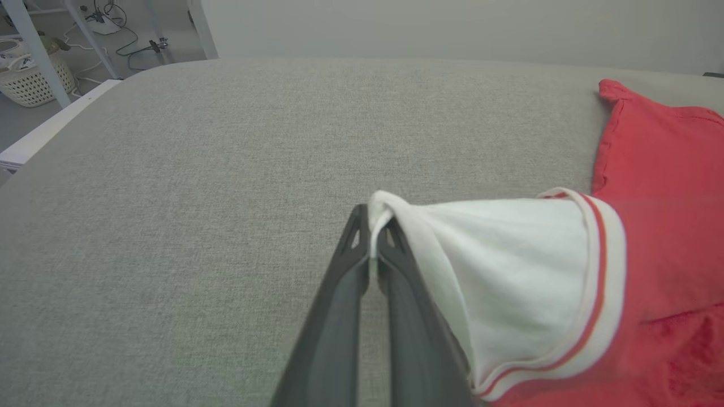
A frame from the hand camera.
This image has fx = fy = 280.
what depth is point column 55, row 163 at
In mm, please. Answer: 239 mm
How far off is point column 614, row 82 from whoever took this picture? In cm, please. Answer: 31.1 cm
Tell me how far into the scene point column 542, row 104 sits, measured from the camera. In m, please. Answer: 0.294 m
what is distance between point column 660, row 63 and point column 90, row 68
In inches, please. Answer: 75.9 in
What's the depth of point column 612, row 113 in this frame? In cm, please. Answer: 26.9 cm
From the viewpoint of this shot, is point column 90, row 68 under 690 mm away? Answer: nope
